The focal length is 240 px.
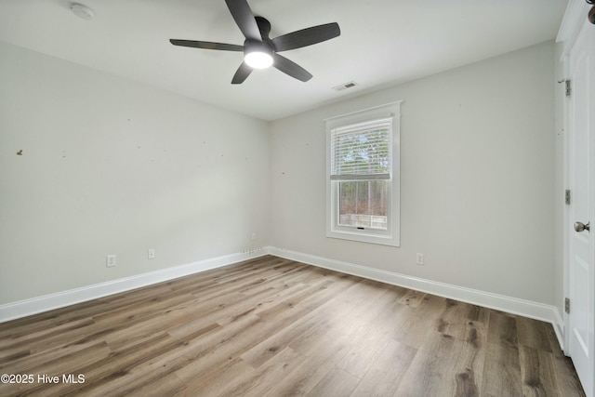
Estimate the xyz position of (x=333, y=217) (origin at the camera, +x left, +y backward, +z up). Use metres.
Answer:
(-0.57, -3.74, -0.29)

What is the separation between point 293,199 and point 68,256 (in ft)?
9.90

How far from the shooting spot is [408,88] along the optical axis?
116 inches

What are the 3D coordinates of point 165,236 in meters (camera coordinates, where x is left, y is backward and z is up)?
(1.82, -3.27, -0.53)

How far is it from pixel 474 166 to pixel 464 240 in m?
0.80

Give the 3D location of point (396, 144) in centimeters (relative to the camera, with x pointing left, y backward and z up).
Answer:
(-128, -304, 70)

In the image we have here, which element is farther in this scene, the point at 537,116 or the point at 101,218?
the point at 101,218

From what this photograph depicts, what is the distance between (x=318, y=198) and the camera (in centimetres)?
391

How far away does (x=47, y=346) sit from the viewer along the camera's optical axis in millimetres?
1843

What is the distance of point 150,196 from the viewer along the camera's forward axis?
10.2 ft

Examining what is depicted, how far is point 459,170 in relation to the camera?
102 inches

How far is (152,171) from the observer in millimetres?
3137

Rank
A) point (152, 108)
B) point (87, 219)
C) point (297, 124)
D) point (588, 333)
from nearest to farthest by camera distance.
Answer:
point (588, 333), point (87, 219), point (152, 108), point (297, 124)

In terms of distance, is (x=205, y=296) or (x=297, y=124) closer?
(x=205, y=296)

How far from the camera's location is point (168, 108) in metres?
3.28

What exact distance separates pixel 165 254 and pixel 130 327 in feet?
4.15

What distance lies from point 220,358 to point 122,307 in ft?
4.99

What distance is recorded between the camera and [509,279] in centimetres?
233

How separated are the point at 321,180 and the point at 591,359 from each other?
10.1 feet

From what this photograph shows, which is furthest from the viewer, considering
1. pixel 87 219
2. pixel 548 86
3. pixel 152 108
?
pixel 152 108

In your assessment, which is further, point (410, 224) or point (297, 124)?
point (297, 124)

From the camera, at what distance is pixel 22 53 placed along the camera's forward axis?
2291 mm

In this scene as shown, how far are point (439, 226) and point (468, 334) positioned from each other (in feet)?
3.72
